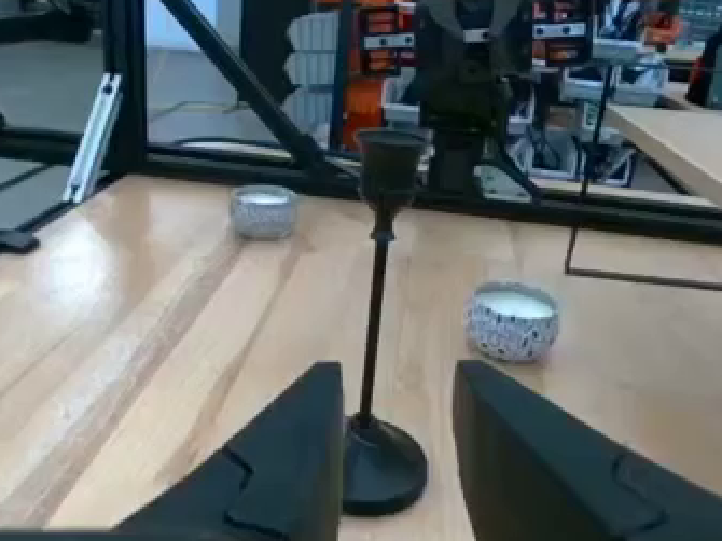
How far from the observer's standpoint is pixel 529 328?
1.473 ft

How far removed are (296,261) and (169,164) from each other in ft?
0.888

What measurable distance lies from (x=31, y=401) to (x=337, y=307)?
22.1cm

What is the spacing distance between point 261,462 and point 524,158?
235.6cm

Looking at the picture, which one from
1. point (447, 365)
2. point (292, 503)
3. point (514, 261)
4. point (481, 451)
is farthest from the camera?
point (514, 261)

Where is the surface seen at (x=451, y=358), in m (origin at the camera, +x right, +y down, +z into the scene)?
(0.059, 0.058, 0.461)

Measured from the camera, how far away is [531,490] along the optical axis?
76 mm

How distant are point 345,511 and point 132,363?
0.572 ft

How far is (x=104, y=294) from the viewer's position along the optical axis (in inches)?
19.59

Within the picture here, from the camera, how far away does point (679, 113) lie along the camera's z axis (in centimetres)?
56.0

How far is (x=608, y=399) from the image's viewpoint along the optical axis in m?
0.436

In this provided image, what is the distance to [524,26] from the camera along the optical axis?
1.775 ft

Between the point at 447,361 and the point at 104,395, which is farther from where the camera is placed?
the point at 447,361

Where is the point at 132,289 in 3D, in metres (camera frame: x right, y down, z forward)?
(-0.170, 0.014, 0.509)

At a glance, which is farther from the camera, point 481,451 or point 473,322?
point 473,322

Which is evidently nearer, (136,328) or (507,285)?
(136,328)

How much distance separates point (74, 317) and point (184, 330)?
76mm

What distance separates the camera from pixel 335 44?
275.4 centimetres

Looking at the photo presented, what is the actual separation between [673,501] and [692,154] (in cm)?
39.8

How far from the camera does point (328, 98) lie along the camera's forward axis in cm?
290.1

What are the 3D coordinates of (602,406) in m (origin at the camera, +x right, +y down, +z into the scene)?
(0.145, 0.082, 0.427)

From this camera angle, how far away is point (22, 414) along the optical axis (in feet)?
1.184

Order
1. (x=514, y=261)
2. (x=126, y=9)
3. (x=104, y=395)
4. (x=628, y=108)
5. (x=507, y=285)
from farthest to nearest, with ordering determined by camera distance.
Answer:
(x=126, y=9) → (x=514, y=261) → (x=628, y=108) → (x=507, y=285) → (x=104, y=395)
